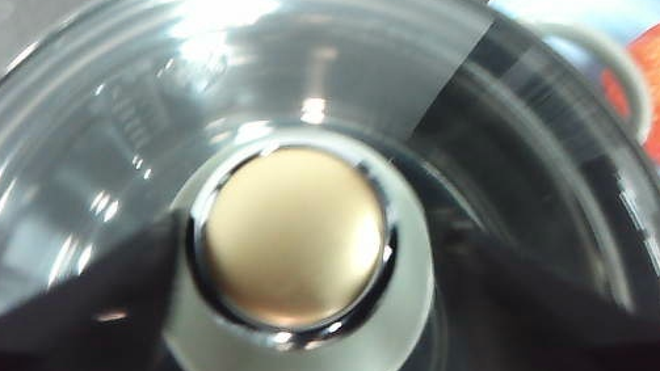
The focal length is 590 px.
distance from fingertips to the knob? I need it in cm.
1 centimeter
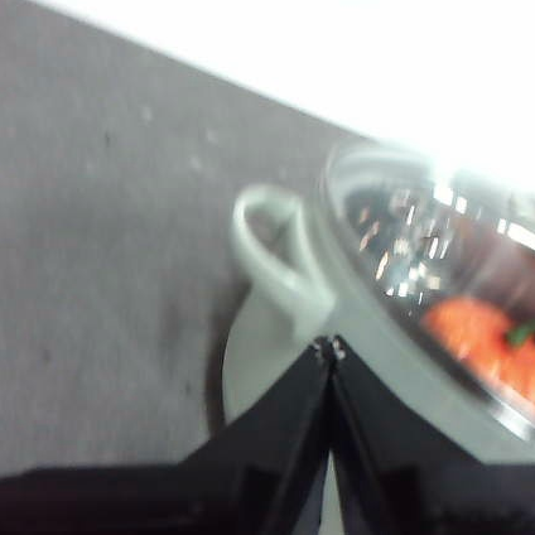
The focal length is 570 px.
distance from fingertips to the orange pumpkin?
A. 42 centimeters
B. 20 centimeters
B
